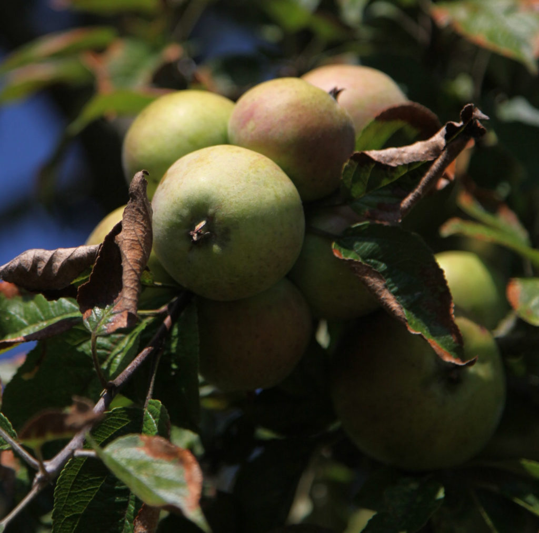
(1) Determine the distance from the apple at (416, 395) to the green leaf at (404, 280). Give it in mm. Number only.
Solution: 62
(2) I need the actual distance from the withered leaf at (120, 262) to the cluster of apples at (291, 265), not the on-screen one. Give it in mm. Number only.
Solution: 70
(3) Distance of the withered leaf at (120, 262) from the lens? Give it in mm. Number only.
Solution: 367
(4) In this picture, how far from the camera is the apple at (416, 395)? Give it in mm. Number only.
Solution: 427
(5) Does the cluster of apples at (291, 265) fall at a range of less than 600 mm from the camera? True or false?
Solution: true
(6) Determine whether the green leaf at (404, 280) is positioned at a distance of less than 310 mm from the camera. True or false?
Solution: false
(7) How far from the camera would you say the spot at pixel (465, 245) is? Give it in mm. Number only.
Solution: 515
